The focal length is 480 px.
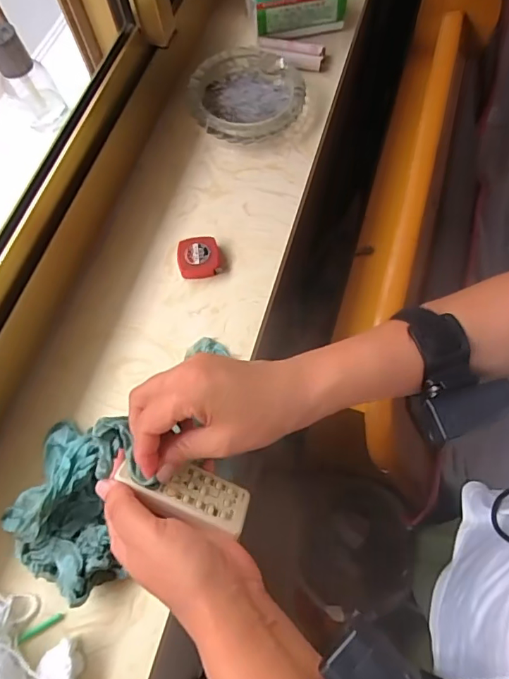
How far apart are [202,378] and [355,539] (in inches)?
43.18

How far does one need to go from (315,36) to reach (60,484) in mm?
694

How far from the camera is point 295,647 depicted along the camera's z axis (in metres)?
0.28

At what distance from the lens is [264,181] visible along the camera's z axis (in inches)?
23.44

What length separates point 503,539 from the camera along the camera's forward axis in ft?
1.36

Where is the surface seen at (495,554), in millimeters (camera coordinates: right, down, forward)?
(206, 182, 412)

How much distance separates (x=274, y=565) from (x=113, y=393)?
0.87 metres

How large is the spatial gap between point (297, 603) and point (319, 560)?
0.355 feet

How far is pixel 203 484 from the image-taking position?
35.2cm

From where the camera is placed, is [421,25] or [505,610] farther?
[421,25]

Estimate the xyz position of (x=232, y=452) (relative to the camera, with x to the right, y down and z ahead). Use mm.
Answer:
(-15, 73, 319)

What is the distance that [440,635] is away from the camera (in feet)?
1.47

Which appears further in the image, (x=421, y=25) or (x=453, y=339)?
(x=421, y=25)

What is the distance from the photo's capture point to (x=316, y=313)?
51.19 inches

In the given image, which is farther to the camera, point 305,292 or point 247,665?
point 305,292

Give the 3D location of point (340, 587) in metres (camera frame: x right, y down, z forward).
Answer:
(0.213, 0.606, 1.203)

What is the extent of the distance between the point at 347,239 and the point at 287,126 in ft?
2.61

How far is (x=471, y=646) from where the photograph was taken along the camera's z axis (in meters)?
0.37

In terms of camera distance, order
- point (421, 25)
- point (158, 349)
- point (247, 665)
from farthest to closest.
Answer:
point (421, 25), point (158, 349), point (247, 665)

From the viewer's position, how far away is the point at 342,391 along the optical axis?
0.33 meters

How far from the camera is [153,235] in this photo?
1.873ft

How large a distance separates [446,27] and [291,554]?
3.864ft

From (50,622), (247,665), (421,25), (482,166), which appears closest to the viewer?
(247,665)
